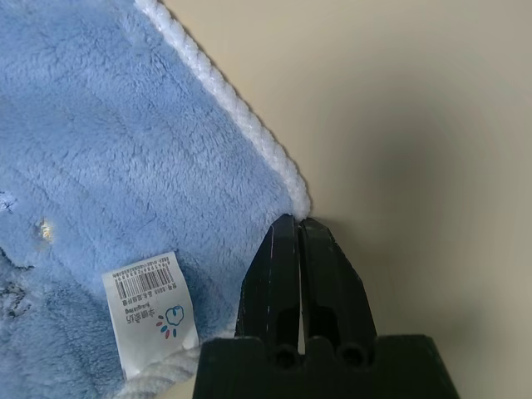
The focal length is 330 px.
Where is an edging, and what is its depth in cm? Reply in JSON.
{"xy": [248, 125], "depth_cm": 12.9}
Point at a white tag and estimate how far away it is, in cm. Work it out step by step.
Pixel: (150, 307)
Opposite edges: (113, 326), (191, 303)
Apparent size = √((191 − 113)² + (326 − 303)²) = 81 px
True size ≈ 2.7 cm
Distance from the camera = focal length × true size / apparent size = 330 × 2.7 / 81 = 11.0 cm
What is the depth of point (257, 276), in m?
0.09
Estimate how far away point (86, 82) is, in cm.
12.5
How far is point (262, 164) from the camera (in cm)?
12.7
